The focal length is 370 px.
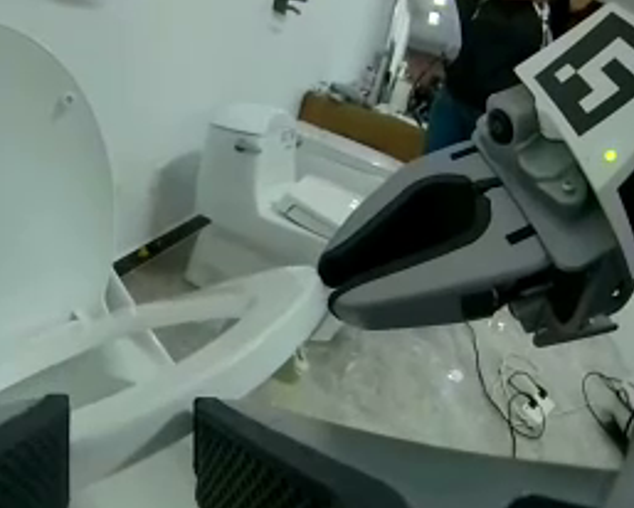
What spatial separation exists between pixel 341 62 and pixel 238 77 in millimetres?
1866

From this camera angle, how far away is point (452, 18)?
5621 mm

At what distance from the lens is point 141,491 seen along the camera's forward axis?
1.669 ft

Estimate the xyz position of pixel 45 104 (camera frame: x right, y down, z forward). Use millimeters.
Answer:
(-280, -168, 310)

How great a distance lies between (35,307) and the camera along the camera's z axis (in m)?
0.38

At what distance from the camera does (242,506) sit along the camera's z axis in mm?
80

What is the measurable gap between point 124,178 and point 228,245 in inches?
17.36

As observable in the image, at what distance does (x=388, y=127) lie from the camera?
229.7 centimetres

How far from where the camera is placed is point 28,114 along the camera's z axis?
0.969 ft

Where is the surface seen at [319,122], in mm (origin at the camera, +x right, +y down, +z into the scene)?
(50, -810, 2360)

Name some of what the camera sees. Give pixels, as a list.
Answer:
- half-raised white plastic toilet seat (196, 324)

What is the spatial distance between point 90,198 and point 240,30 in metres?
1.15

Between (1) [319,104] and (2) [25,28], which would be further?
(1) [319,104]

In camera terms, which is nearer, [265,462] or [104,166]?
[265,462]

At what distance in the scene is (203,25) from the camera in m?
1.03

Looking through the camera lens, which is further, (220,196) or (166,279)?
(166,279)

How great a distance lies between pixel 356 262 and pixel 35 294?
394mm

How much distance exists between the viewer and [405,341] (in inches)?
61.82
